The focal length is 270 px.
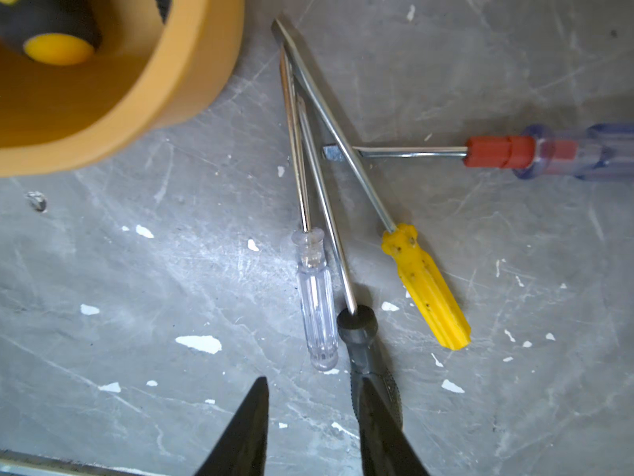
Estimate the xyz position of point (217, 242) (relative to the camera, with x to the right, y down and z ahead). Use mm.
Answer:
(-51, 2, 134)

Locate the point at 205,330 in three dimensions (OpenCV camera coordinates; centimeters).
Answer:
(-6.5, 5.0, 15.1)

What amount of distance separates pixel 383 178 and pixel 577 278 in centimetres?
11.9

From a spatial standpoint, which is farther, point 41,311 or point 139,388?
point 139,388

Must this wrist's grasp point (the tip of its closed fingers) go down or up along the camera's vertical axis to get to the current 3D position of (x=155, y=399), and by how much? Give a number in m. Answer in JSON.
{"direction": "down", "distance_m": 0.047}

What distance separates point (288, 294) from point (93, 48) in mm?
124

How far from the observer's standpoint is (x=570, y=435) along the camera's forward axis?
0.629 ft

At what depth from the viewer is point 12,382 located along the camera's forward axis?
0.159m

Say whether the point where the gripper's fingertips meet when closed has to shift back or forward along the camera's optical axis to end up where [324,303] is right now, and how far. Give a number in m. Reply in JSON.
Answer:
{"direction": "forward", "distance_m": 0.048}

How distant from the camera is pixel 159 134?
0.116 m

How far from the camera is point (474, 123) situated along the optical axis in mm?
122

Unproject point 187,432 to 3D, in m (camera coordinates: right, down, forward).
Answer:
(-0.090, 0.125, 0.178)

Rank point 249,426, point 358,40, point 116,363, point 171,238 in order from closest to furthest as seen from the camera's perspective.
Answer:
point 249,426
point 358,40
point 171,238
point 116,363

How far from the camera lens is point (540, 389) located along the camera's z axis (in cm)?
17.6

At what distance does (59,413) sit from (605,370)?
1.153 feet

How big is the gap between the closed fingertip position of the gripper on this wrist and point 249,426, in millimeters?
29

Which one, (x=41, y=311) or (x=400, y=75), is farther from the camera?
(x=41, y=311)

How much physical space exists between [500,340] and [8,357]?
0.975ft

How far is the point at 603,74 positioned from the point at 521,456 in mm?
224

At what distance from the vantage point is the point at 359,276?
0.471 ft

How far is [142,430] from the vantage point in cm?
17.7

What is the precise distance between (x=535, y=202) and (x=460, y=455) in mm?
171

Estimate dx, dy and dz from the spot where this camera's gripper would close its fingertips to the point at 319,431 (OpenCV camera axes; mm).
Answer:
(6, 72, 87)

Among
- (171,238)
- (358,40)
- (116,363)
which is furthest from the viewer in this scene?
(116,363)

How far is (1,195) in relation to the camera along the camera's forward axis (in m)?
0.121

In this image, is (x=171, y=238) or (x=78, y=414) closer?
(x=171, y=238)

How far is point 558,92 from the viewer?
11.9 centimetres
